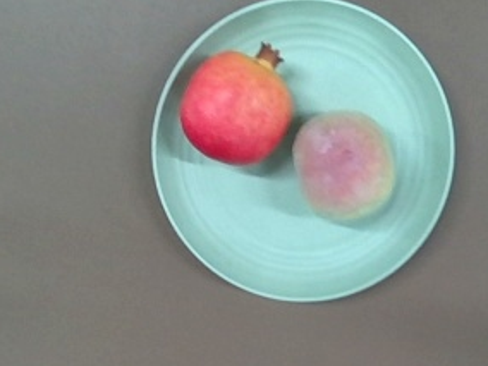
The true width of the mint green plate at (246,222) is 22.6 centimetres.
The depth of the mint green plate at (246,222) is 52.7 centimetres.
